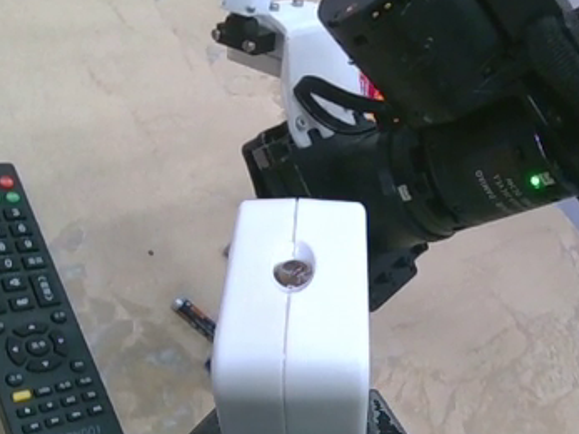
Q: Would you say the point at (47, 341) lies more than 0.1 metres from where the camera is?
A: Yes
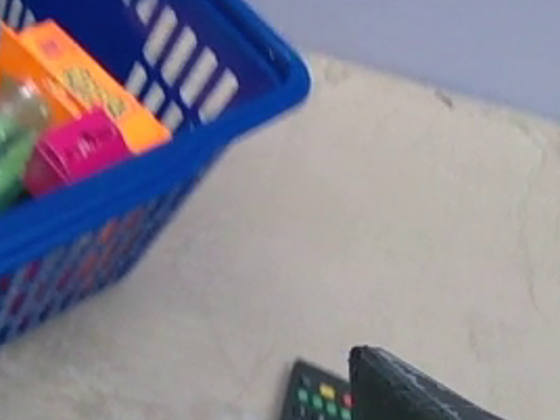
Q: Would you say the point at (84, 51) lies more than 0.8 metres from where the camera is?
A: No
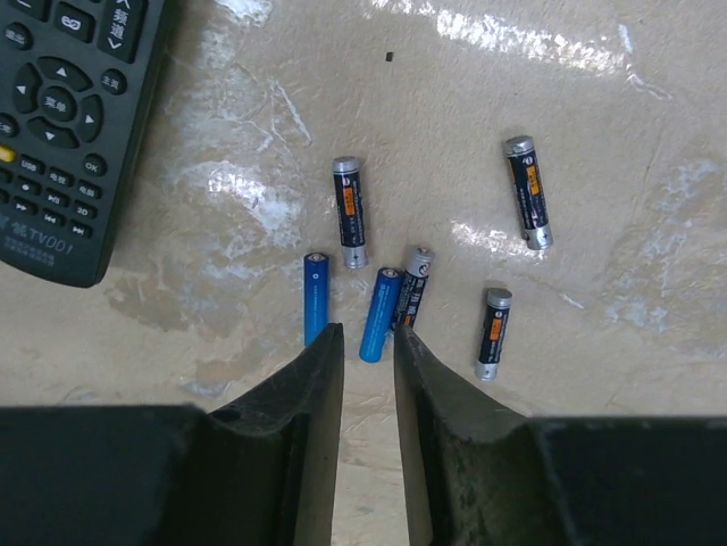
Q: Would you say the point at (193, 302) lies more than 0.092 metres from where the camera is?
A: Yes
